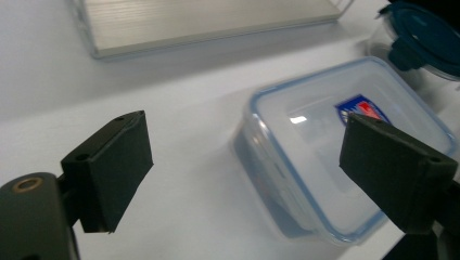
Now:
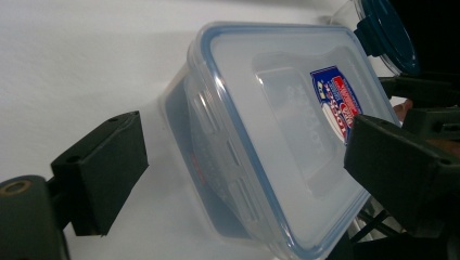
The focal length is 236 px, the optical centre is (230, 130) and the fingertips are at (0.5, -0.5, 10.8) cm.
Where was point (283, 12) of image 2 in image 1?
[318, 50]
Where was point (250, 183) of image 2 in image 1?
[293, 189]
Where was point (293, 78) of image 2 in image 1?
[319, 113]
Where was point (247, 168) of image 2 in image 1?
[290, 179]
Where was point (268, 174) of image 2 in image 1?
[306, 182]
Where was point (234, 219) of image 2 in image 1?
[290, 217]
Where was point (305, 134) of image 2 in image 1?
[334, 152]
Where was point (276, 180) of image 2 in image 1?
[312, 185]
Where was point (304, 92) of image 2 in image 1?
[329, 122]
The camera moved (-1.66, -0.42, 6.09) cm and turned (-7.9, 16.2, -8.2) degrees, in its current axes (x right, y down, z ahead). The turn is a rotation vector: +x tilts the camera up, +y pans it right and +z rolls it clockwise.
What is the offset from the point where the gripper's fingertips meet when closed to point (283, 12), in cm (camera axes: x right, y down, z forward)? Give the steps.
Match in image 1: (318, 50)
Lens distortion: small
Corrected for the turn = (318, 50) rotated by (7.9, -16.2, 8.2) degrees = (263, 28)
Shift in x = 263 − 283 = -20 px
Pixels from centre = 263 − 230 = 33 px
Depth = (focal length × move right − pixels from centre × move ahead) / shift = (236 × (-1.66) − 33 × 6.09) / (-20) = (-391.76 − 200.97) / (-20) = -592.73 / (-20) = 29.6 cm
Right of the camera ≈ 6.8 cm
Down from the camera ≈ -14.9 cm
From the fingertips = (right, down, depth) − fingertips = (6.8, -14.9, 29.6) − (0.5, -0.5, 10.8) = (6.3, -14.4, 18.8) cm
Would the fingertips close on that exact spot? no
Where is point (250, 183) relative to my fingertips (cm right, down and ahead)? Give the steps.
Match in image 1: (293, 189)
Lens distortion: small
Corrected for the turn = (293, 189) rotated by (7.9, -16.2, 8.2) degrees = (218, 157)
Shift in x = 218 − 250 = -32 px
Pixels from centre = 218 − 230 = -12 px
Depth = (focal length × move right − pixels from centre × move ahead) / shift = (236 × (-1.66) − (-12) × 6.09) / (-32) = (-391.76 − (-73.08)) / (-32) = -318.68 / (-32) = 10.0 cm
Right of the camera = (x − centre x) × depth / focal length = (250 − 230) × 10.0 / 236 = 0.8 cm
Down from the camera = (y − centre y) × depth / focal length = (183 − 130) × 10.0 / 236 = 2.2 cm
From the fingertips = (right, down, depth) − fingertips = (0.8, 2.2, 10.0) − (0.5, -0.5, 10.8) = (0.3, 2.7, -0.8) cm
Would the fingertips close on that exact spot? no
